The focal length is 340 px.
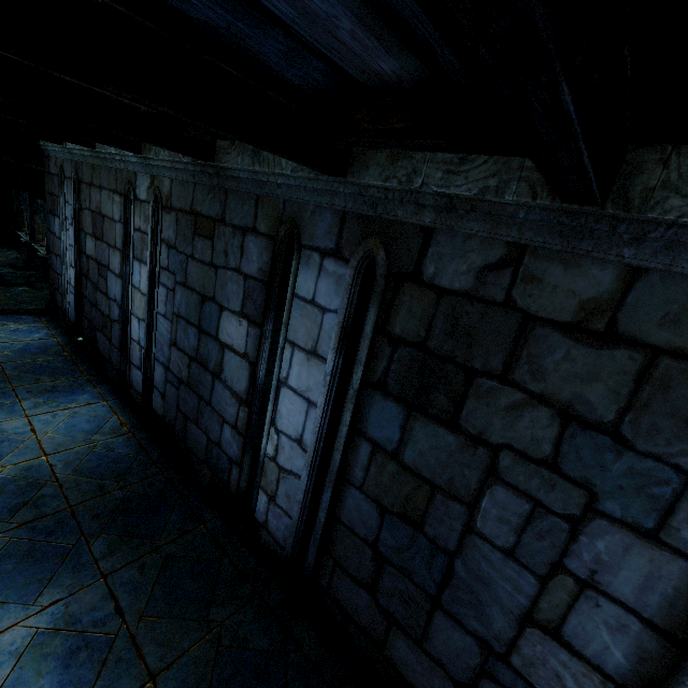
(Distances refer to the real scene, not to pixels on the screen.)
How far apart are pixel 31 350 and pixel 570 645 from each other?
377 inches

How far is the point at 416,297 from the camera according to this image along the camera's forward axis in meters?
2.47

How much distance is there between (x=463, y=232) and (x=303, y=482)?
2.71 meters

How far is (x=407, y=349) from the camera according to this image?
2.57m

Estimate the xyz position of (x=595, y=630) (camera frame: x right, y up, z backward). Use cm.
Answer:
(145, -166, -199)

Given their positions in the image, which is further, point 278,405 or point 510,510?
point 278,405

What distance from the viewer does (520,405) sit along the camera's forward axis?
2119mm

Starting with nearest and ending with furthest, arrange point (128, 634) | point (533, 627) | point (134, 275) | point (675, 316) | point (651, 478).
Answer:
point (675, 316)
point (651, 478)
point (533, 627)
point (128, 634)
point (134, 275)

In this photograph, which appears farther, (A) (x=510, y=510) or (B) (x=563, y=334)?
(A) (x=510, y=510)

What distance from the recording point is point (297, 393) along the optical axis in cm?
340

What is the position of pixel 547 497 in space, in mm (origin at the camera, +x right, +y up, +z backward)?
(1228, -924, -2074)

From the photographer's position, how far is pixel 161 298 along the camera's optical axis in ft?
16.6

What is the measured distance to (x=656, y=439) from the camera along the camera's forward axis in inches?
68.1

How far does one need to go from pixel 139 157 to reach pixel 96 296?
3.38m

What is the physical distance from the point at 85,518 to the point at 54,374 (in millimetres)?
3909

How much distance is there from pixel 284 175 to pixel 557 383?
267 centimetres

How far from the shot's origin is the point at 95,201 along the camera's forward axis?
21.0 ft

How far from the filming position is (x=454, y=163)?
207cm

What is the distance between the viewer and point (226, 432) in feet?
14.2

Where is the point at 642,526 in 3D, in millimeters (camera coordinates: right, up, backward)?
(1561, -953, -1800)

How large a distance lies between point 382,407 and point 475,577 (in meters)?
1.34

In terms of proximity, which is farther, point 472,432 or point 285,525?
point 285,525

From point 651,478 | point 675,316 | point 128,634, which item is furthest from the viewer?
point 128,634
